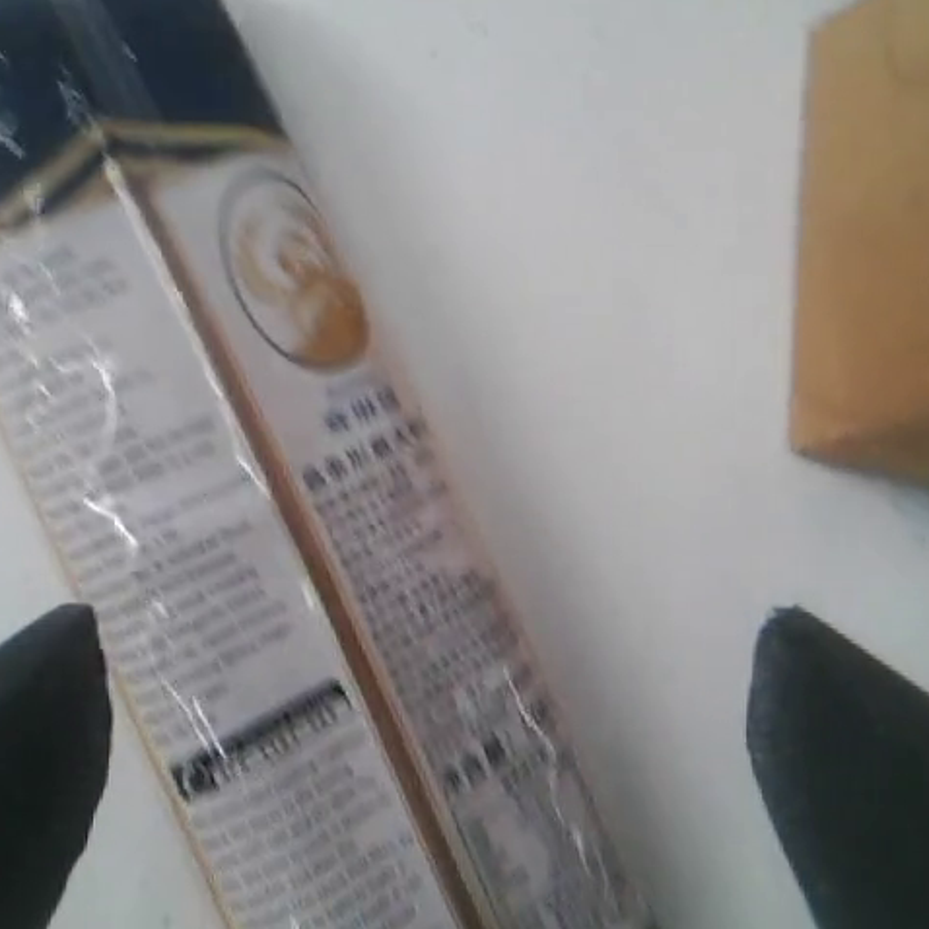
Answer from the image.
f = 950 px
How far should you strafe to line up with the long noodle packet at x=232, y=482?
Left: 4.2 cm

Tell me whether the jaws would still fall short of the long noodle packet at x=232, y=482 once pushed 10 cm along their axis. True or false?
False

